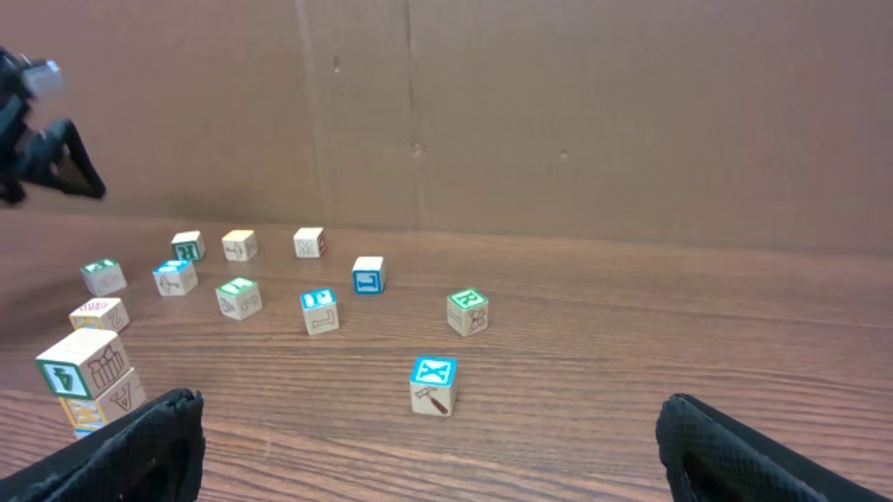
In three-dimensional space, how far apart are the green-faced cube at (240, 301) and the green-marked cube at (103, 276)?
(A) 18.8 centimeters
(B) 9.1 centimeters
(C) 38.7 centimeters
(A)
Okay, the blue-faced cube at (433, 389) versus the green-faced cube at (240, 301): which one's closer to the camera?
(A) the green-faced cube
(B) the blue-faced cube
(B)
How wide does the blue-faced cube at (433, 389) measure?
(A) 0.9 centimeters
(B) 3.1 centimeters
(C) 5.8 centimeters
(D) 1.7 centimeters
(B)
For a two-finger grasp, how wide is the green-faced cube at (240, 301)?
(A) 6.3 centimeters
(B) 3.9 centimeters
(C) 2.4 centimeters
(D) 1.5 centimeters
(B)
